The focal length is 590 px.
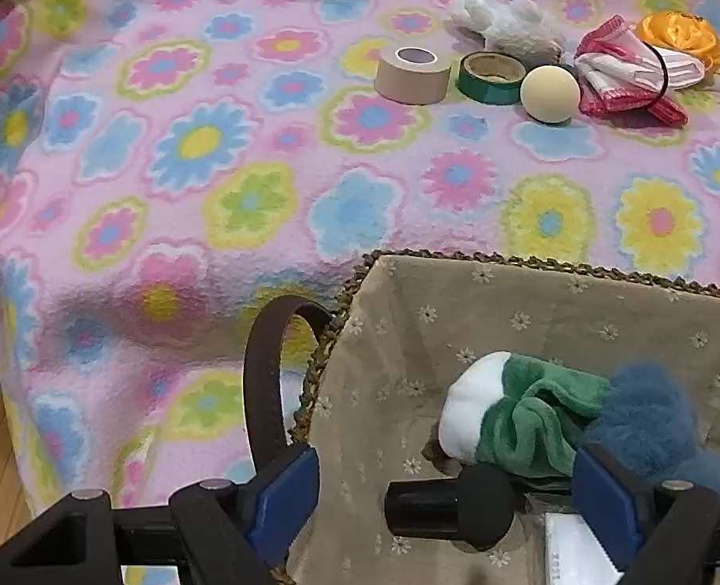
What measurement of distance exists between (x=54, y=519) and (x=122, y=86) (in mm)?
373

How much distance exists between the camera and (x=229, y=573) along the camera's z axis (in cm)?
7.3

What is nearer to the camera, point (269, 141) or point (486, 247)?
point (486, 247)

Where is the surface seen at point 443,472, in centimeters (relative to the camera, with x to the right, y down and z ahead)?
(4.1, 9.1, 28.5)

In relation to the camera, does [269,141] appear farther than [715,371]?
Yes

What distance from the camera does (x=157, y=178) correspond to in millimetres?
335

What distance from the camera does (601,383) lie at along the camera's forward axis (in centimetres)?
25.1

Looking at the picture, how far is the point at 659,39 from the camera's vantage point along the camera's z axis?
1.320ft

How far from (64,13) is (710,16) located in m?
0.58

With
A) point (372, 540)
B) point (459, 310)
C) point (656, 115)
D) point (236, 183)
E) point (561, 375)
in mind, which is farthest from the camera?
point (656, 115)

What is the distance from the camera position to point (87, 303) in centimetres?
30.2

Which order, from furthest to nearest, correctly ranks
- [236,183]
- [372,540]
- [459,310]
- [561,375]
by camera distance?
[236,183], [459,310], [561,375], [372,540]

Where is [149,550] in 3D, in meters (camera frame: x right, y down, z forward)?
(-0.039, 0.045, 0.093)

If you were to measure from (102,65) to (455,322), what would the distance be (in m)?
0.33

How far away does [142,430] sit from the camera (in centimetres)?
30.9

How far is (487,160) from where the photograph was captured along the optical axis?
318mm

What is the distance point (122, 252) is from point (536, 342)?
0.745 ft

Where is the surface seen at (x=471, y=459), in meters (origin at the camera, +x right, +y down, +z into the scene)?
(0.051, 0.077, 0.261)

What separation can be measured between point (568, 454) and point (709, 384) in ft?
0.36

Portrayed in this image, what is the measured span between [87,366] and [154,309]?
2.30 inches

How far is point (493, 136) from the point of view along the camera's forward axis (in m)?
0.34

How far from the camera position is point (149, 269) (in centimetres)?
30.0

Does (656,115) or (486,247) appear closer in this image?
(486,247)
